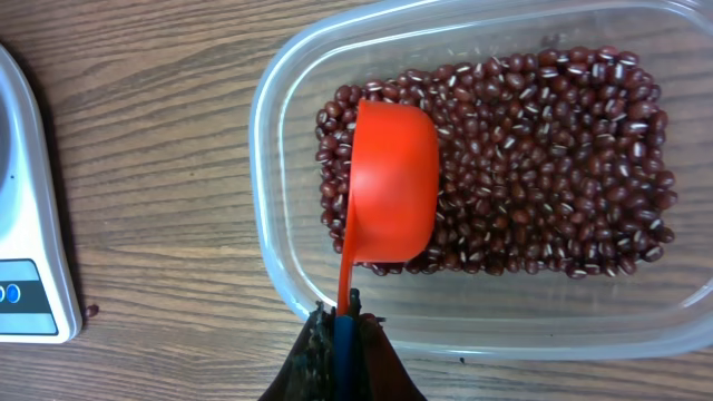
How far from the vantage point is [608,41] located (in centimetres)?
16.2

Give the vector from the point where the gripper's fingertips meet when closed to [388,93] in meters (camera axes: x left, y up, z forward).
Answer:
(-0.015, 0.081, 0.062)

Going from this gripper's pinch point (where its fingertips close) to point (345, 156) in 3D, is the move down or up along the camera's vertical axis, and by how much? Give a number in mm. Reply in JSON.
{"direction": "up", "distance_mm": 53}

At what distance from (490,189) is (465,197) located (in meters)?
0.012

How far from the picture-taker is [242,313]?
223mm

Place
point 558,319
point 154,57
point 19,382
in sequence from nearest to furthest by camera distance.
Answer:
point 558,319 < point 154,57 < point 19,382

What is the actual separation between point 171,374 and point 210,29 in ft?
0.729

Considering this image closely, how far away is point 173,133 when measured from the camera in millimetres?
220

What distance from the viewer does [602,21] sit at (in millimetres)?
162

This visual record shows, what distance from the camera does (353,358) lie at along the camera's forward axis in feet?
0.251

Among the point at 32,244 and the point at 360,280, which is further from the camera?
the point at 32,244

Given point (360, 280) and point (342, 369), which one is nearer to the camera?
point (342, 369)

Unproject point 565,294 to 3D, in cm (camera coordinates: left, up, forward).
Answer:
(-10.6, -4.8, 17.9)

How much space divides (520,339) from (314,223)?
125mm

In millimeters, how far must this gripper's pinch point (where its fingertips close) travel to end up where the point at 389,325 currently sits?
115

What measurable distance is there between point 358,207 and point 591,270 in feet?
0.323

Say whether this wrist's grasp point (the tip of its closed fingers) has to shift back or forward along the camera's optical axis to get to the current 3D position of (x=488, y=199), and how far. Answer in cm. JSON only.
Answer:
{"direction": "forward", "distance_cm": 6.7}

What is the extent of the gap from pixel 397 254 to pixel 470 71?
82 mm

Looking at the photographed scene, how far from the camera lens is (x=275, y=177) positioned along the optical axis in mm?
203

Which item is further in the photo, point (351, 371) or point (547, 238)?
point (547, 238)

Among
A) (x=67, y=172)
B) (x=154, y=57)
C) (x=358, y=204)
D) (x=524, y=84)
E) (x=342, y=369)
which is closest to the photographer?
(x=342, y=369)

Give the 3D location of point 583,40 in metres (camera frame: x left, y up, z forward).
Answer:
(-0.105, 0.073, 0.164)

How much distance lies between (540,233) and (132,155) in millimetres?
238

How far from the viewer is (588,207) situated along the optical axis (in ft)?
0.474

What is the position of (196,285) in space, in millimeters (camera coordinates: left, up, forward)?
(99, -55, 228)

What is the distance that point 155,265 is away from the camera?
23.4cm

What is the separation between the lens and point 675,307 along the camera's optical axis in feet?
0.554
